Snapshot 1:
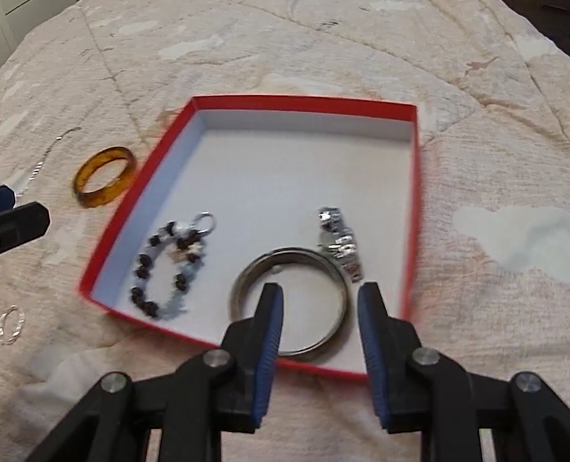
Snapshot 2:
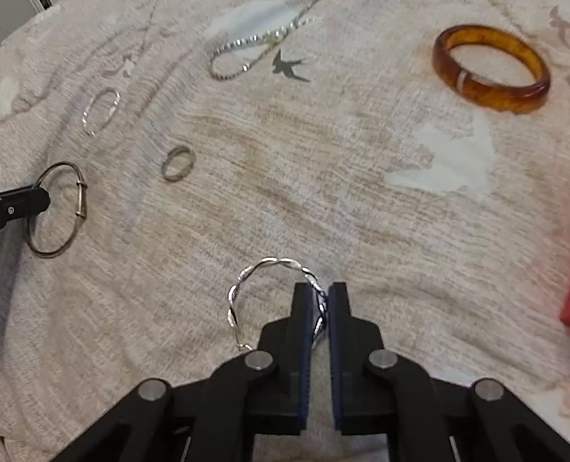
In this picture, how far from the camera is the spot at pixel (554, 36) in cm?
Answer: 16 cm
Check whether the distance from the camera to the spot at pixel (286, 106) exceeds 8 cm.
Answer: yes
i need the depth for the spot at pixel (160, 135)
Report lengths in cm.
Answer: 19 cm
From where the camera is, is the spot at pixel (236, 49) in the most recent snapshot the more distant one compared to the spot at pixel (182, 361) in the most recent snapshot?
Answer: yes
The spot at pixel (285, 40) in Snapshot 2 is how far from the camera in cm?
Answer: 20 cm
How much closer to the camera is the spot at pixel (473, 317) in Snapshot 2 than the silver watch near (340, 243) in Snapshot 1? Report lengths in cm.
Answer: 11 cm
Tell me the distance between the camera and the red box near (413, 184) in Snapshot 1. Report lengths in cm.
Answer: 22 cm
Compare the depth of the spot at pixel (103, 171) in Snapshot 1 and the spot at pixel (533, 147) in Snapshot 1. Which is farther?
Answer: the spot at pixel (103, 171) in Snapshot 1
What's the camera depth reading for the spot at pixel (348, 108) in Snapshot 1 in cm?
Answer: 27 cm
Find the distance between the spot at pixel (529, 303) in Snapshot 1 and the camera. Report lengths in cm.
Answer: 17 cm
